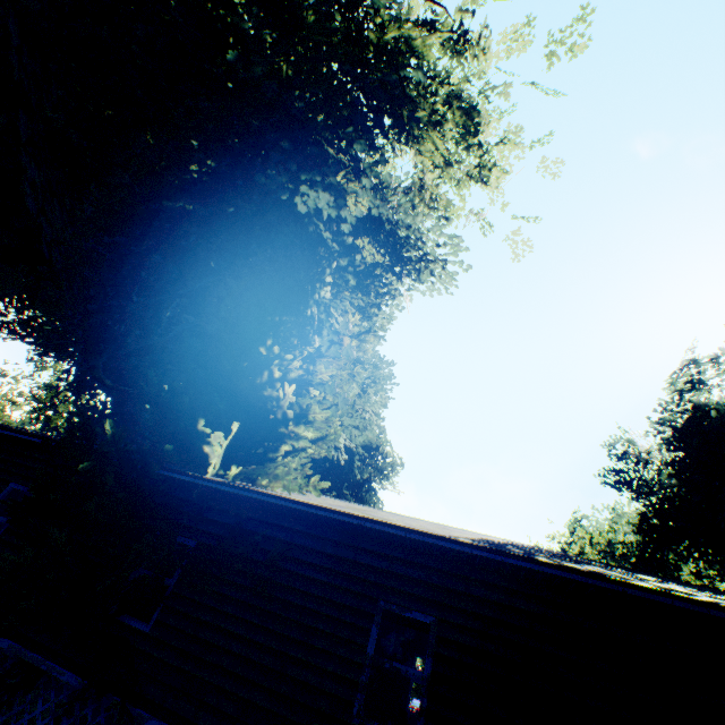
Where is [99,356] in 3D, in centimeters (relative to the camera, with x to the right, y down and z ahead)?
(-700, -17, 963)

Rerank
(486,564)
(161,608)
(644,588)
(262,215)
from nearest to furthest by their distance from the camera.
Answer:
(644,588), (486,564), (161,608), (262,215)

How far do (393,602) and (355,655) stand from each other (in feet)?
3.22

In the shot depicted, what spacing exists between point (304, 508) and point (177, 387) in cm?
600

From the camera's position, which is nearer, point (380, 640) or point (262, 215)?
point (262, 215)

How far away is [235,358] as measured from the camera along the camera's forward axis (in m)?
9.89

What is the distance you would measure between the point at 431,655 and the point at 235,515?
4.57 metres

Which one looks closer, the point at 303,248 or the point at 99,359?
the point at 99,359

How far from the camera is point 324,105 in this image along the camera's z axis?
24.1 feet

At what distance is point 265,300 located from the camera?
34.8 feet

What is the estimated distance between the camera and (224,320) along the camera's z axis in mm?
13312

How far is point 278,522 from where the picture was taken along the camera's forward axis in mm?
7586

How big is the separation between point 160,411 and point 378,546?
663 centimetres

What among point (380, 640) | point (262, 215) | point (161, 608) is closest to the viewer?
point (161, 608)

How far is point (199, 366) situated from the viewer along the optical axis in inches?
374

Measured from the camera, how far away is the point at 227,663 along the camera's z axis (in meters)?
6.12

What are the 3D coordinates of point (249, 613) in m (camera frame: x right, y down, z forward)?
(-2.04, 4.54, 6.56)

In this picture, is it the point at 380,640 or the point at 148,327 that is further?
the point at 380,640

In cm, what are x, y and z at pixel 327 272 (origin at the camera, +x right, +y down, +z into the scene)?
(-93, -242, 973)

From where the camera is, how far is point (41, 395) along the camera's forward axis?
39.6 metres

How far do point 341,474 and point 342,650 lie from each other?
16.5 metres

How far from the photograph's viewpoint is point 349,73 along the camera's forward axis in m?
8.13

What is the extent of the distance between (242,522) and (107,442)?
3.09 metres
